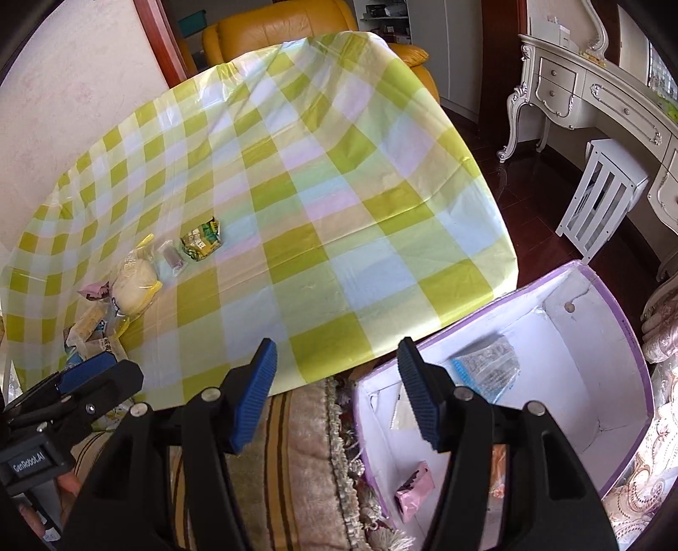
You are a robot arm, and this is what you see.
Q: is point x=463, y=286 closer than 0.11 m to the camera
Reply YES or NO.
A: NO
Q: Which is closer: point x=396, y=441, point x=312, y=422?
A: Point x=312, y=422
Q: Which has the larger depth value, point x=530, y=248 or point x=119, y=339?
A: Point x=530, y=248
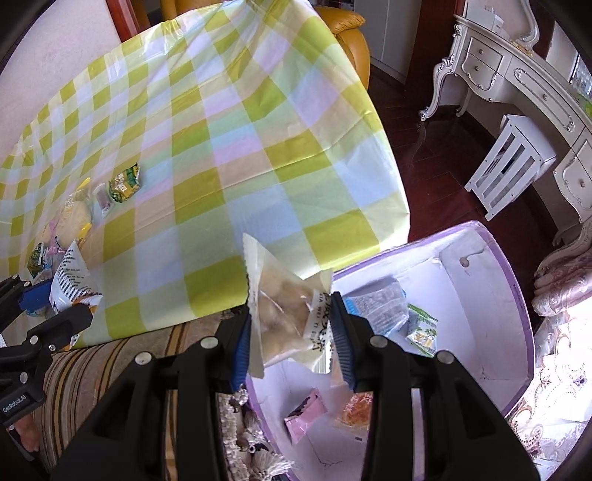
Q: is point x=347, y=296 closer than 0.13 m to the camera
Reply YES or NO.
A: NO
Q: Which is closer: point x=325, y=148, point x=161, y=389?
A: Point x=161, y=389
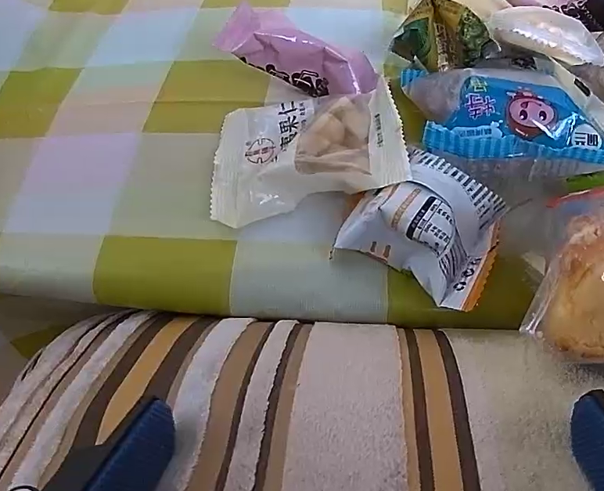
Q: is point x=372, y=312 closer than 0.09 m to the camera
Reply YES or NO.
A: NO
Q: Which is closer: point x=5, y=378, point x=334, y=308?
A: Point x=334, y=308
